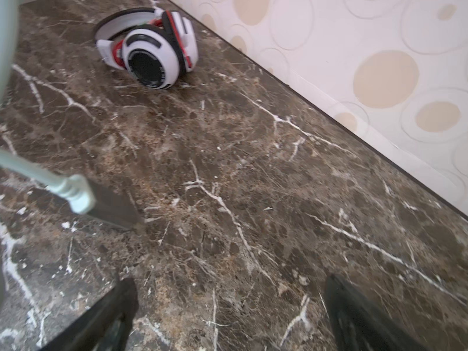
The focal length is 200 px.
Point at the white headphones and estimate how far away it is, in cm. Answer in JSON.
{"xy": [157, 53], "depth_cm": 33.0}
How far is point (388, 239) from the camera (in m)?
0.34
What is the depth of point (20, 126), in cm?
32.3
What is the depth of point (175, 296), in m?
0.26
